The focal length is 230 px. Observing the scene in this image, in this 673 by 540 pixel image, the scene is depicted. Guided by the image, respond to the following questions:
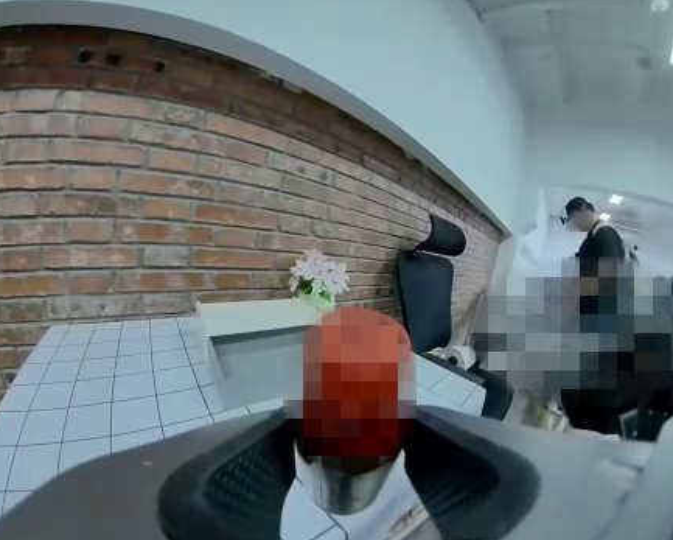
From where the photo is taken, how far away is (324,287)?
2.097ft

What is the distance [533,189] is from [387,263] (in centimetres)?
229.9

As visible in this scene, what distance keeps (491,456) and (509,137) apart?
2.47 m

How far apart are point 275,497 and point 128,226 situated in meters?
0.64

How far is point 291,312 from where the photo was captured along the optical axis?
20.75 inches

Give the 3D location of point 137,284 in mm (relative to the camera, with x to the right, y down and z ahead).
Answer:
(-491, 24, 482)

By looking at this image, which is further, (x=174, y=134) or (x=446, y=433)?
(x=174, y=134)

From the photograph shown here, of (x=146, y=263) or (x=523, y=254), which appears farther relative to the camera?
(x=523, y=254)

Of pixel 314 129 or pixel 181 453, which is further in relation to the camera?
pixel 314 129

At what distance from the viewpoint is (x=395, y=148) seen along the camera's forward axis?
0.97 metres

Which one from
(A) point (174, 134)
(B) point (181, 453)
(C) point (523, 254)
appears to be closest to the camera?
(B) point (181, 453)

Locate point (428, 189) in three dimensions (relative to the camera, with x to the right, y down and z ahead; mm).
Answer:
(485, -439, 1188)

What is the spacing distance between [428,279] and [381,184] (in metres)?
0.51

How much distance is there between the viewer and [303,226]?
76.6 centimetres

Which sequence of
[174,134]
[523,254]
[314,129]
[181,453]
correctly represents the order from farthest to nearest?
[523,254] > [314,129] > [174,134] > [181,453]

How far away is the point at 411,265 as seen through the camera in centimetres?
104.2

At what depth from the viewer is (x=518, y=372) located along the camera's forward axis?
2.00m

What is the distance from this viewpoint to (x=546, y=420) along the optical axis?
121.8 cm

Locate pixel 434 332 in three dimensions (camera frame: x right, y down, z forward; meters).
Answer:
(0.506, 0.316, 1.127)

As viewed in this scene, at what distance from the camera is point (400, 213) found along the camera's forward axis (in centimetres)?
107.4

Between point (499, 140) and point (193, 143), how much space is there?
1.99 meters

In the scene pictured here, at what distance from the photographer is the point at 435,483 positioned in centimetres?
5.6

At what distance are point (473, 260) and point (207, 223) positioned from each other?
77.94 inches
